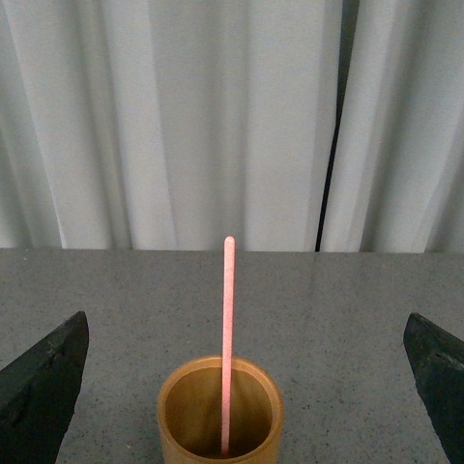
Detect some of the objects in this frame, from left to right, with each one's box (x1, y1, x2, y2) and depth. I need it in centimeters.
1. brown cup: [157, 356, 283, 464]; 28.5 cm
2. pink stick: [221, 236, 235, 456]; 26.4 cm

